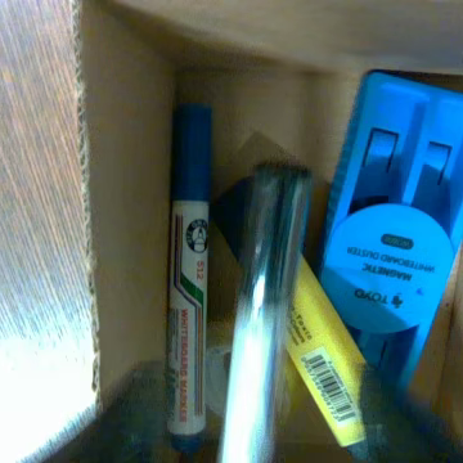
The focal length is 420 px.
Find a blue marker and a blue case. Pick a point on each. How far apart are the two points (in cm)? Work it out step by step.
Blue marker: at (192, 117), depth ≈ 16.8 cm
Blue case: at (423, 127), depth ≈ 16.3 cm
Gap across the image ≈ 9.2 cm
Depth gap = 16.8 − 16.3 = 0.5 cm
Distance = √(gap across the image² + depth gap²) = √(9.2² + 0.5²) = 9.2 cm
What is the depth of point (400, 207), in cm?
16.1
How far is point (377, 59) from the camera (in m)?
0.145
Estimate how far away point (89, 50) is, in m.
0.089
